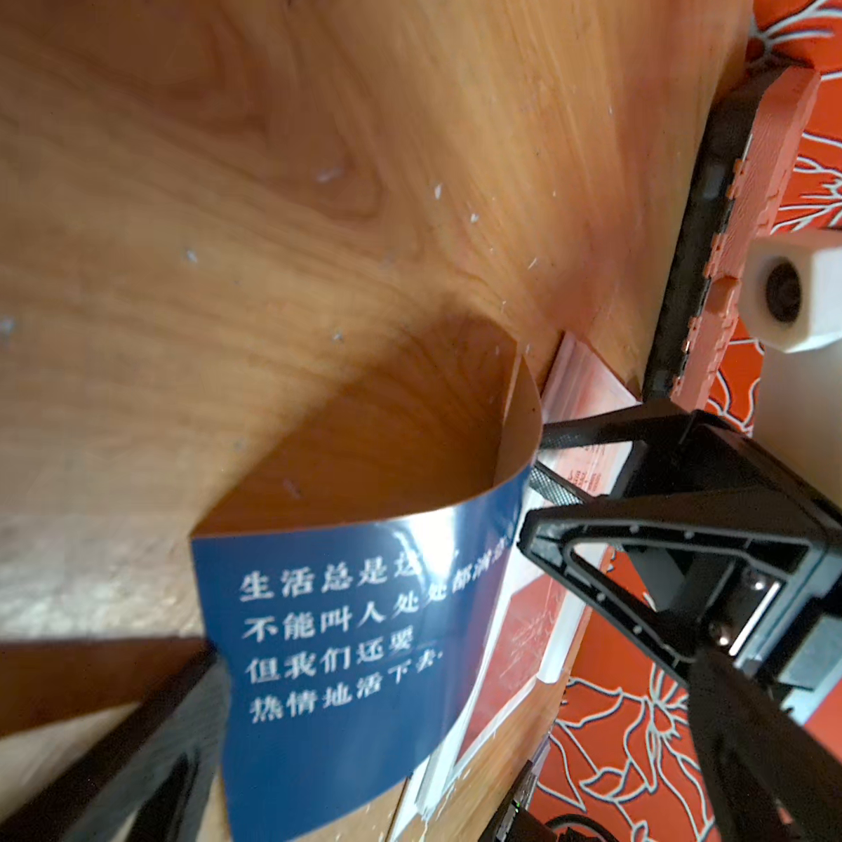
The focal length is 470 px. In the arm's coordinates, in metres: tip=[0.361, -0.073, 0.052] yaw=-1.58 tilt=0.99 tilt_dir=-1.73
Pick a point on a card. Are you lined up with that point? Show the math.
Card: pixel (355, 655)
Spot straight below the gripper: (381, 623)
Gap right in the picture ≈ -0.006 m
Gap up in the picture ≈ -0.005 m
Picture right, in the arm's axes = (cos(yaw), sin(yaw)) = (cos(-1.58), sin(-1.58)) = (-0.009, -1.000)
Picture up, in the arm's axes = (-sin(yaw), cos(yaw)) = (1.000, -0.009)
Move = gap right * picture right + gap up * picture up = -0.006 * (-0.009, -1.000) + (-0.005) * (1.000, -0.009) = (-0.005, 0.006) m
Target = tip + move = (0.361, -0.073) + (-0.005, 0.006) = (0.356, -0.067) m
Length of the move = sqrt((-0.005)^2 + 0.006^2) = 0.008 m
Lined up (within 0.02 m)? 0.008 < 0.02, so yes
